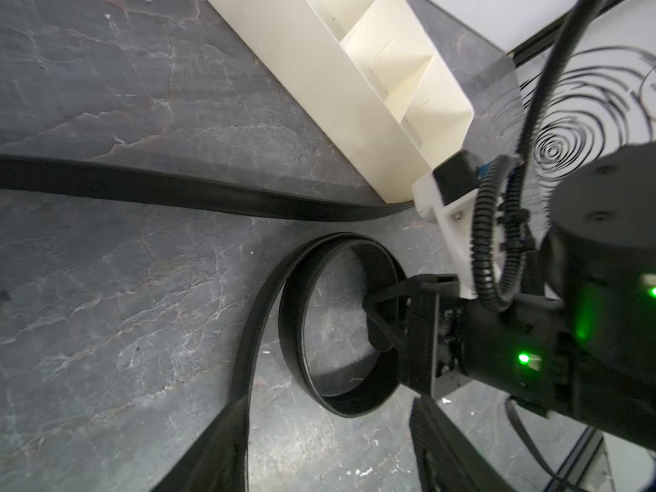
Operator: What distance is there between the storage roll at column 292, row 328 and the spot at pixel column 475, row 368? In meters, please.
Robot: roughly 0.123 meters
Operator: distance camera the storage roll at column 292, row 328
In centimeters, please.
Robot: That's 20.1 centimeters.
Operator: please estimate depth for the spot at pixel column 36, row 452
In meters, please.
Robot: Roughly 0.138 meters.
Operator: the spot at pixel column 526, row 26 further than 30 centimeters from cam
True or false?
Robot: True.
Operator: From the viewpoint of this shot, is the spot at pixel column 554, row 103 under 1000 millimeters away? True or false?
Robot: True.
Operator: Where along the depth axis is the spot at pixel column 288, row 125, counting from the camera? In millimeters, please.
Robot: The spot at pixel column 288, row 125 sits about 248 millimeters away.
